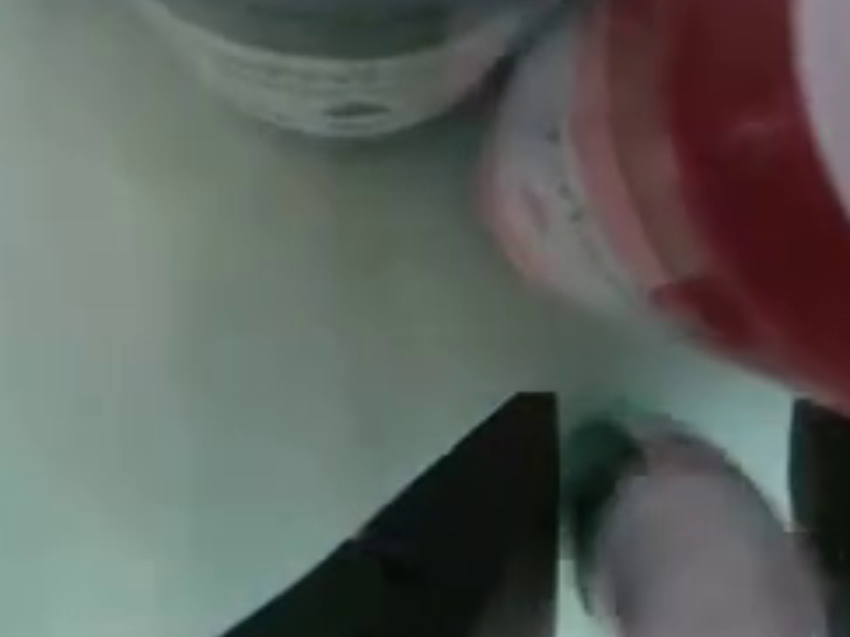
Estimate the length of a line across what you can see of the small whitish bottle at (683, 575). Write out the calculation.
Actual size ≈ 1.8 cm
Opposite edges: (605, 628), (774, 515)
Size in the image = √((774 − 605)² + (628 − 515)²) = 203 px
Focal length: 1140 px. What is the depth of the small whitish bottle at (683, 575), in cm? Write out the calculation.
Distance from the camera = focal length × actual size / size in the image = 1140 × 1.8 / 203 = 10.1 cm
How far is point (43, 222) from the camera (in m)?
0.11
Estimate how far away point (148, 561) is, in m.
0.12
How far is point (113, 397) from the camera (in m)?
0.11
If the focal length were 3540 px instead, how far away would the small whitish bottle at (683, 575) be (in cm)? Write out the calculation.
Distance from the camera = focal length × actual size / size in the image = 3540 × 1.8 / 203 = 31.4 cm
